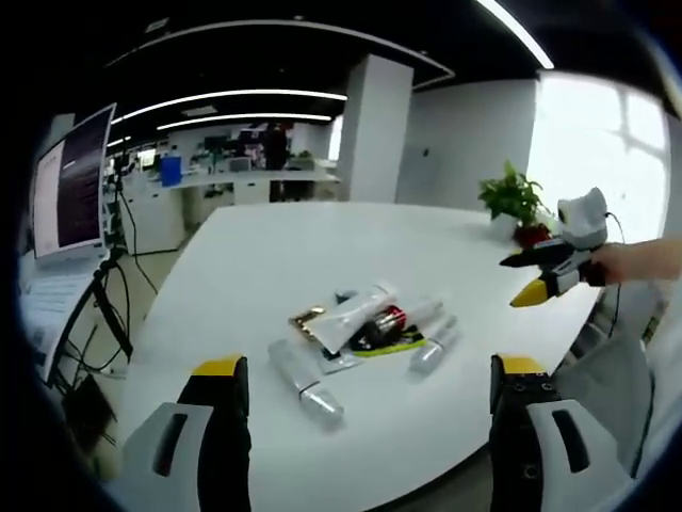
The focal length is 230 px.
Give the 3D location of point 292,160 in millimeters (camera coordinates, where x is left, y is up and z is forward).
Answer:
(1160, 1677, 3301)

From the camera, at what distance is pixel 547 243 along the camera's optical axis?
10.58 inches

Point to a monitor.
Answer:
(74, 187)

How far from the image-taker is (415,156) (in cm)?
335.5

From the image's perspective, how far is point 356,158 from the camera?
2.643 metres

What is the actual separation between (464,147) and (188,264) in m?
3.137

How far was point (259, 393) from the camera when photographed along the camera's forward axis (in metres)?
0.214

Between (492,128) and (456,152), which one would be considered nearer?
(492,128)

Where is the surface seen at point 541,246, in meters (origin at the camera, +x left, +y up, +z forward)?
(-0.274, 0.025, 0.266)

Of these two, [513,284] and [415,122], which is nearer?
[513,284]

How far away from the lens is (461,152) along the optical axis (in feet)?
8.385

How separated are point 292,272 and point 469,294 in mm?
399

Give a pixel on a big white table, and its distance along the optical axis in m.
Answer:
(320, 256), 0.558 m

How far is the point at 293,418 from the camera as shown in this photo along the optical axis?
19.4 cm

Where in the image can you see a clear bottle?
(306, 387)

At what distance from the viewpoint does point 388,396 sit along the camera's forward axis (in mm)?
238

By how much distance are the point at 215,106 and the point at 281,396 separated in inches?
255.11

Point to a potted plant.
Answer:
(514,200)

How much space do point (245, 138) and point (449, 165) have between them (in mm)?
4124

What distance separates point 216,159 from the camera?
411.4 centimetres

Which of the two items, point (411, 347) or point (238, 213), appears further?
point (238, 213)
